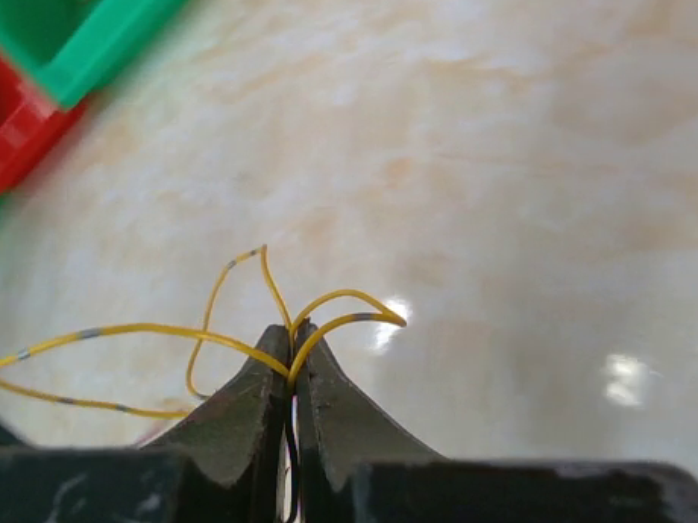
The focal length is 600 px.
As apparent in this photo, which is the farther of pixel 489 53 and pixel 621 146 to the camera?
pixel 489 53

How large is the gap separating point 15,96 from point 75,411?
30.1 centimetres

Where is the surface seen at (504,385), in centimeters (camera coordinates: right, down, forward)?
(5.7, 4.6, 22.4)

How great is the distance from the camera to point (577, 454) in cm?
20.7

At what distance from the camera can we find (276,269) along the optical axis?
11.63 inches

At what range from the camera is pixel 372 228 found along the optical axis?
27.0 centimetres

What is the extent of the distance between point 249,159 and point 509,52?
0.144 meters

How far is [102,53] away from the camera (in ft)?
1.199

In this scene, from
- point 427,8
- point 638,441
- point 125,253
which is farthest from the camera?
point 125,253

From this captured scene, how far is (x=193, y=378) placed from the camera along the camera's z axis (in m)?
0.312

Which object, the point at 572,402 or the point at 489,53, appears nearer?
the point at 572,402

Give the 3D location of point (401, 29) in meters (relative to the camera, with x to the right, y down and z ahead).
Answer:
(0.025, -0.111, 0.284)

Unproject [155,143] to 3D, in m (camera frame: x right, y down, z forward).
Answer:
(-0.123, -0.076, 0.371)

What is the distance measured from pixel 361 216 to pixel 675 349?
0.443 ft

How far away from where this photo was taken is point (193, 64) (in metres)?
0.367

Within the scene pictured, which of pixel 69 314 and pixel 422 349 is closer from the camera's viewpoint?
pixel 422 349

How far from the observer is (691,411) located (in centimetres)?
19.2

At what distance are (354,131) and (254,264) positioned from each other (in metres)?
0.084

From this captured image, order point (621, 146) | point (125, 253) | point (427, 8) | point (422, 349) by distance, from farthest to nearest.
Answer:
point (125, 253) → point (427, 8) → point (422, 349) → point (621, 146)

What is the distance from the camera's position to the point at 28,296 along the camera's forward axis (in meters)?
0.419

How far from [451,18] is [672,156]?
11.5cm

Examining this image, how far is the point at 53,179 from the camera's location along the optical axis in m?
0.432

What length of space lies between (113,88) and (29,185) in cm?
11.2
